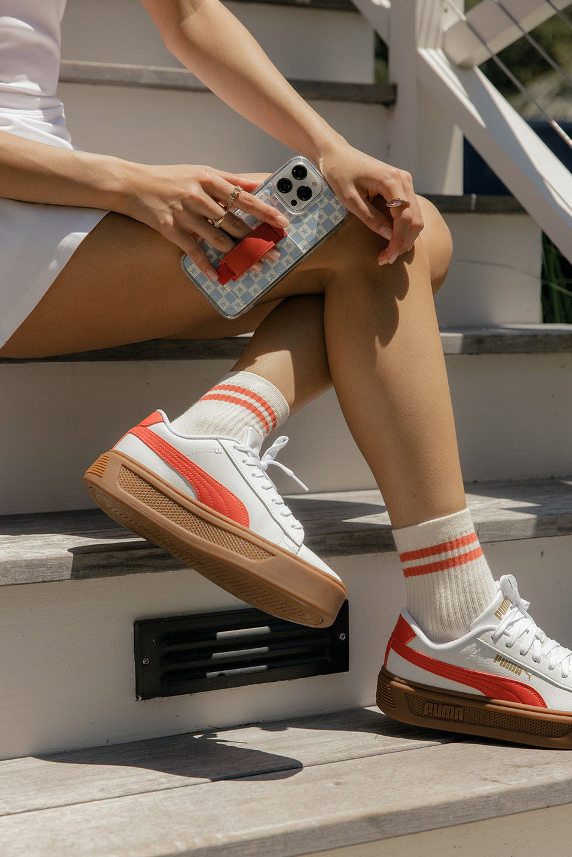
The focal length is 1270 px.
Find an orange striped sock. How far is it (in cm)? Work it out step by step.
Position in the image: (445, 574)
Opposite edges: (436, 520), (454, 638)
Apparent span = sqrt((454 - 436)^2 + (638 - 520)^2) = 119 px
Real span ≈ 10.7 cm
Depth = focal length * real span / apparent span = 1270 * 10.7 / 119 = 114.2 cm
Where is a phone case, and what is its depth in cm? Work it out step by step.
Position in the image: (289, 246)
Opposite edges: (212, 303), (327, 183)
Apparent span = sqrt((327 - 212)^2 + (303 - 183)^2) = 166 px
Real span ≈ 14.9 cm
Depth = focal length * real span / apparent span = 1270 * 14.9 / 166 = 114.0 cm
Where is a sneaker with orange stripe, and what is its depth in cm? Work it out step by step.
Position in the image: (218, 516)
Opposite edges: (117, 444), (338, 606)
Apparent span = sqrt((338 - 117)^2 + (606 - 444)^2) = 274 px
Real span ≈ 23.2 cm
Depth = focal length * real span / apparent span = 1270 * 23.2 / 274 = 107.5 cm
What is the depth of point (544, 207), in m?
1.63
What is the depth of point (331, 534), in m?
1.23
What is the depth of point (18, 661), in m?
1.15
